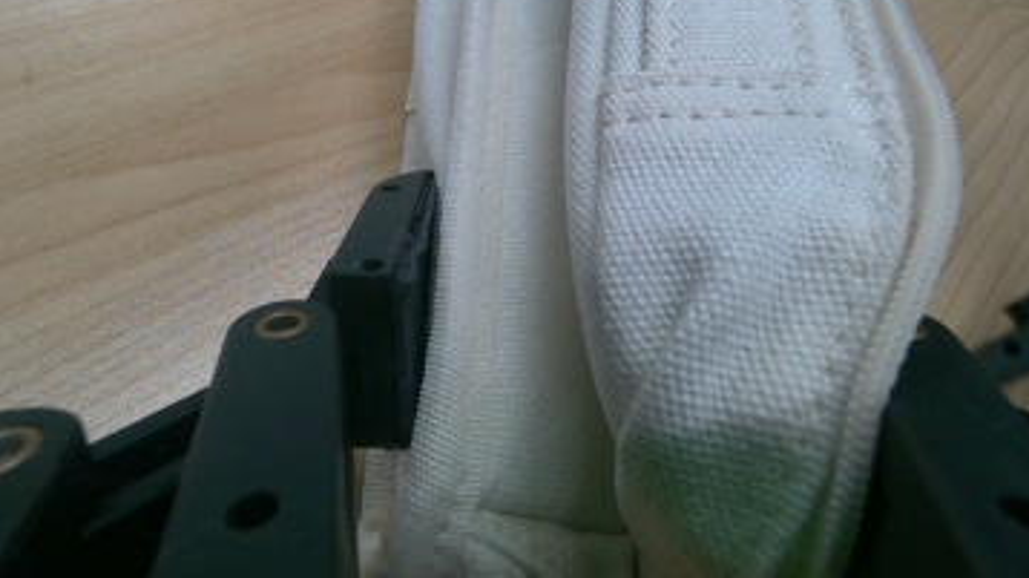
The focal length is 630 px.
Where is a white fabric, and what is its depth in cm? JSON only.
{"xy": [748, 125], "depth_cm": 7.8}
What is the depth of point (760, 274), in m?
0.07
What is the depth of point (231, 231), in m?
0.12
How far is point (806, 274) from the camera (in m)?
0.07
